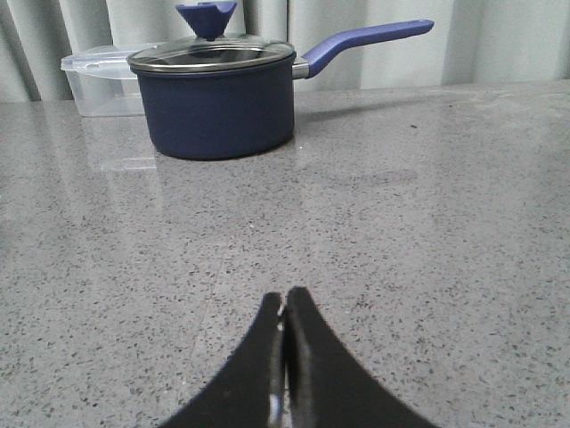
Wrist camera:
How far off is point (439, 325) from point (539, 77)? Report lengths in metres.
0.581 metres
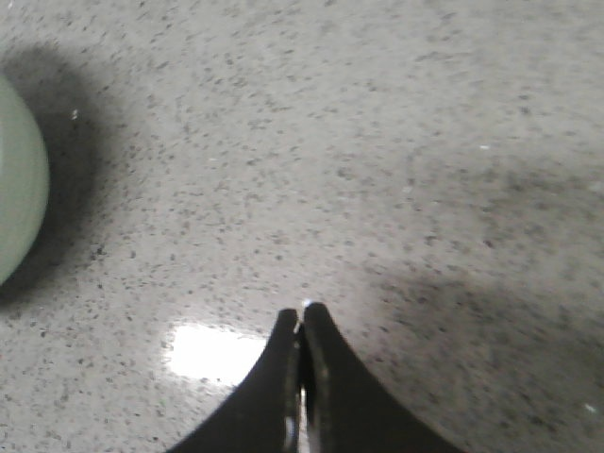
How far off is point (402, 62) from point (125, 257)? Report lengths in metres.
0.153 metres
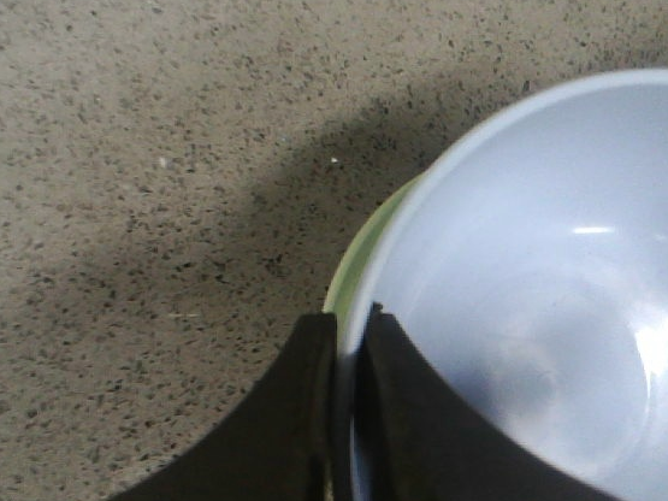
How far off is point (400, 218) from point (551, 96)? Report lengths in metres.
0.041 metres
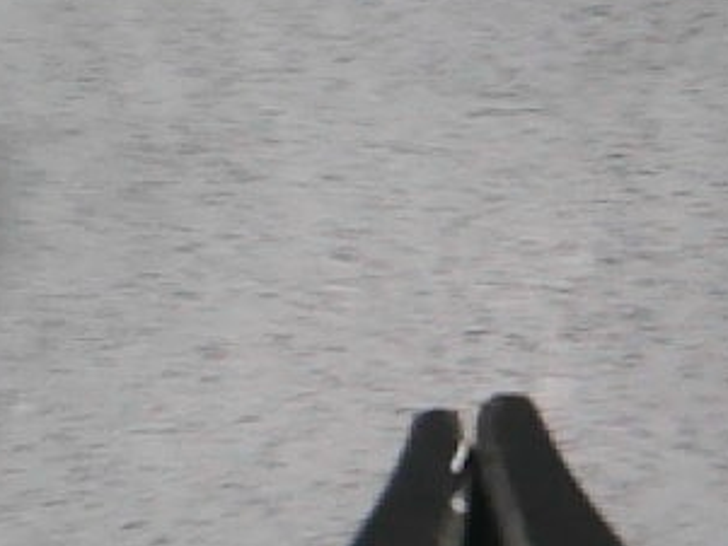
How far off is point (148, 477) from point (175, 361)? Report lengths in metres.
0.031 metres
